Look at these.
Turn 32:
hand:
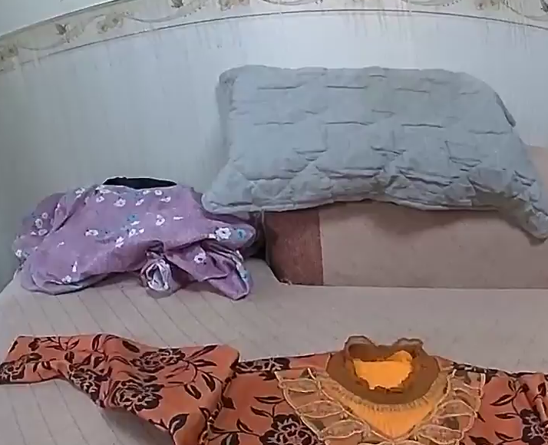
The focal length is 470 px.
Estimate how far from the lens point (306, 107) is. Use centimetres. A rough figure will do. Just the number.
89

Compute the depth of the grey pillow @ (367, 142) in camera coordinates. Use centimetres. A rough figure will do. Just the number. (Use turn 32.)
81

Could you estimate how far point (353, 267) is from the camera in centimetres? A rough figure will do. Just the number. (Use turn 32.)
86

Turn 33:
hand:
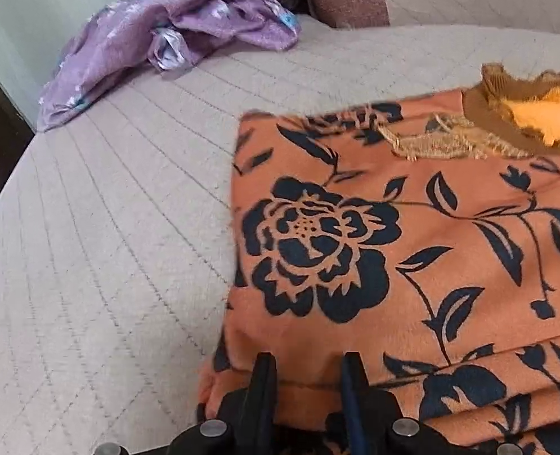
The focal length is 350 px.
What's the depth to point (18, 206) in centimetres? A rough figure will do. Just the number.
34

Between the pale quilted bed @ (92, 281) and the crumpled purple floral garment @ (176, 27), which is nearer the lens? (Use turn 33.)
pale quilted bed

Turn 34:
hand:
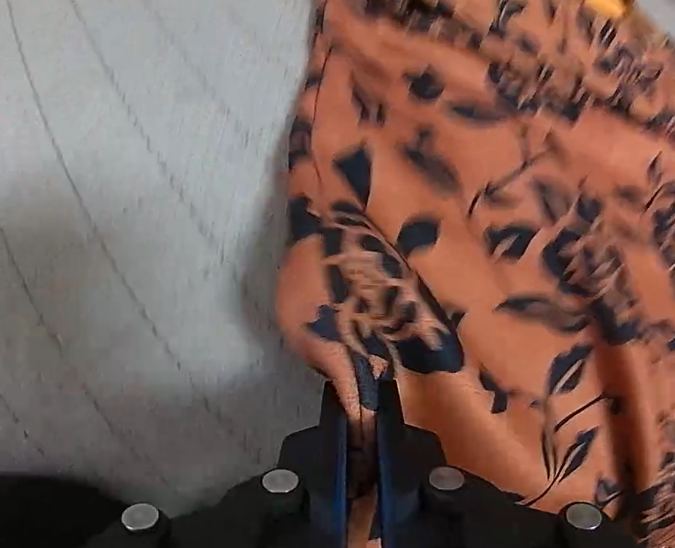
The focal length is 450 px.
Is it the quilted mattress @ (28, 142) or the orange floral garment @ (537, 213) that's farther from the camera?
orange floral garment

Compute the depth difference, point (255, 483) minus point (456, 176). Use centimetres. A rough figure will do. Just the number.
-9

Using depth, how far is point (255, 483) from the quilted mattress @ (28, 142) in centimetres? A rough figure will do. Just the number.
14

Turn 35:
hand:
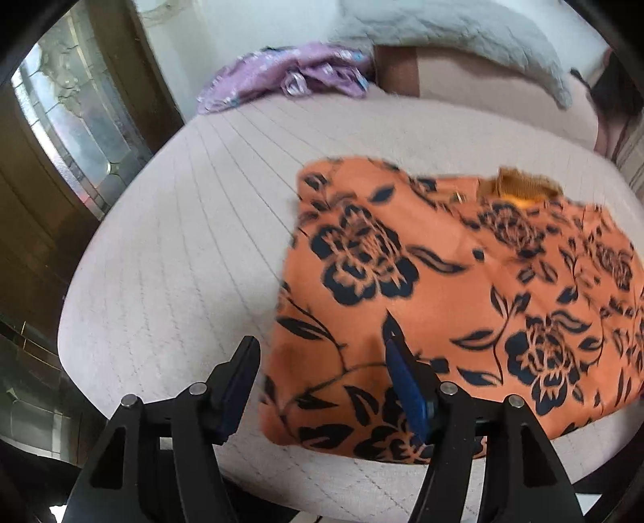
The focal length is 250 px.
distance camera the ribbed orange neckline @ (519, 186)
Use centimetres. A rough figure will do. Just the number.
21

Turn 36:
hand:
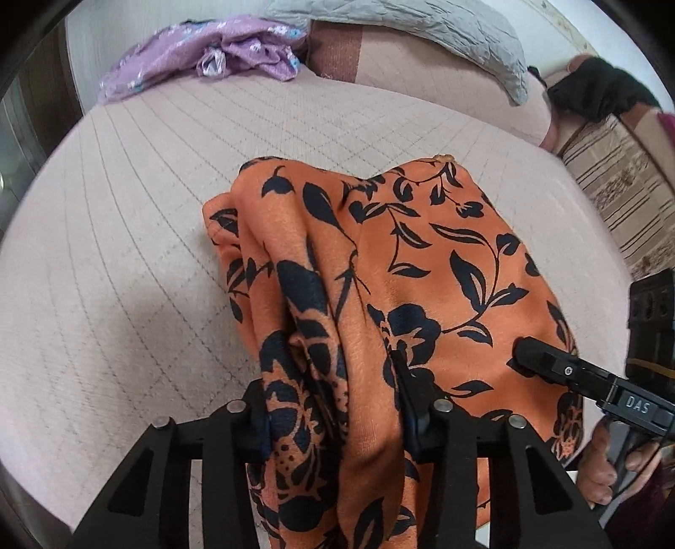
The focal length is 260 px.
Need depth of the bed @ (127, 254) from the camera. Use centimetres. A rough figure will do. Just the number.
16

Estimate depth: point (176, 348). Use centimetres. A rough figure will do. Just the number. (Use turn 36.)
15

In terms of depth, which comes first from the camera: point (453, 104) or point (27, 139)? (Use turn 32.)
point (453, 104)

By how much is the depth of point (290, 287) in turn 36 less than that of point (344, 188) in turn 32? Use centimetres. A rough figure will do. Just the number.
72

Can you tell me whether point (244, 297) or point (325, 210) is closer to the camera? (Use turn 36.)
point (325, 210)

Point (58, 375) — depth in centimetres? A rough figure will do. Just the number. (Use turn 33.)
17

